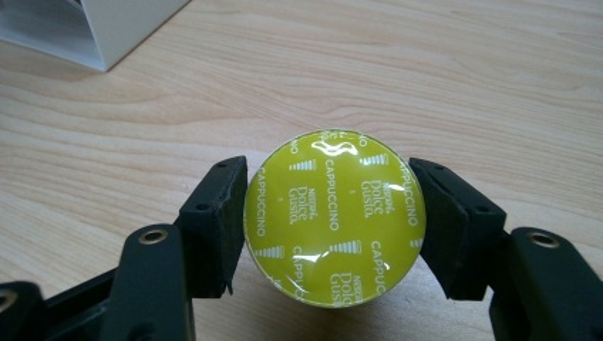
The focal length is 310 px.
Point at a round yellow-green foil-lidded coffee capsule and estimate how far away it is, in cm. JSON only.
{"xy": [336, 206], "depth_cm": 7.7}
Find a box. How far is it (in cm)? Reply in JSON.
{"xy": [34, 19], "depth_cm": 22.0}
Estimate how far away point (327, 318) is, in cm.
11.6
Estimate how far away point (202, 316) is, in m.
0.116
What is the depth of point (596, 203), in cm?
14.6
